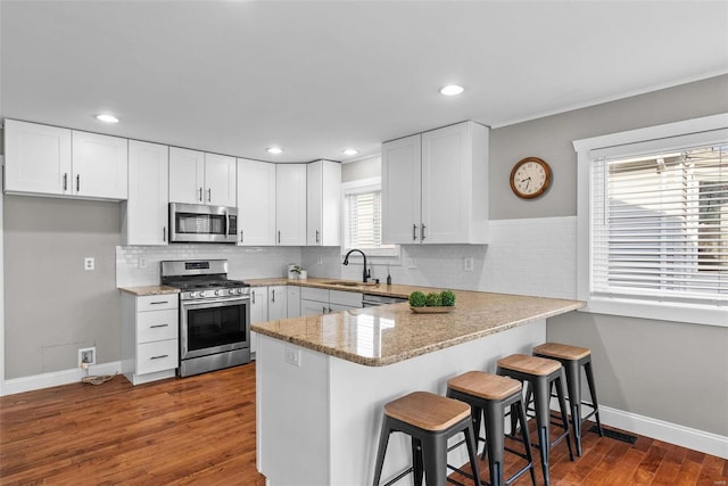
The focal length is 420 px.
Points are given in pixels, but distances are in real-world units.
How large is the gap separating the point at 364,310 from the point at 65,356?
10.5 feet

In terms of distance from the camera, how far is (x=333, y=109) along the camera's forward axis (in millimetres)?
3201

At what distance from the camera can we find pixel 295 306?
194 inches

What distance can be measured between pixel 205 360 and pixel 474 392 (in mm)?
3137

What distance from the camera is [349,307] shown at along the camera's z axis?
13.6 ft

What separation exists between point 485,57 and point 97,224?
386 centimetres

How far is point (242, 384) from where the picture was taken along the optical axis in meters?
3.88

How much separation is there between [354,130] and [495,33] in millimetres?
1840

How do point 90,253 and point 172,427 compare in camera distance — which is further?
point 90,253

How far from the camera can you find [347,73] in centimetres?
253

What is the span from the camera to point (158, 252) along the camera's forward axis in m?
4.50

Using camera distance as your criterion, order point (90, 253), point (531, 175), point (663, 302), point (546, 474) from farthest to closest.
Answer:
1. point (90, 253)
2. point (531, 175)
3. point (663, 302)
4. point (546, 474)

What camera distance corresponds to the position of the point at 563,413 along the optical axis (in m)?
2.50

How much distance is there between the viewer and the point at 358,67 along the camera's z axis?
8.02 feet

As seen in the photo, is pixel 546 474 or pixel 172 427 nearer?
pixel 546 474

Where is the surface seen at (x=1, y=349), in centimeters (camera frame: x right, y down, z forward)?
(-313, 92, 358)

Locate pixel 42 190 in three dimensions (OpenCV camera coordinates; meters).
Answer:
(-2.74, -0.45, 3.54)

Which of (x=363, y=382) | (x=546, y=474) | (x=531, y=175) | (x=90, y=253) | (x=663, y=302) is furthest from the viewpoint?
(x=90, y=253)

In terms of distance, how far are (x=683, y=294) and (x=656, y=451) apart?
3.26 feet

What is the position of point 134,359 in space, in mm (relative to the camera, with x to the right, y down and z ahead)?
(-2130, 1078, 3859)

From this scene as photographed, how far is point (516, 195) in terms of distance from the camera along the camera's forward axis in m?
3.45

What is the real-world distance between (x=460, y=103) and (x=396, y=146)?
1.03 meters

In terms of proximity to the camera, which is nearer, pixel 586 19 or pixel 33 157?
pixel 586 19
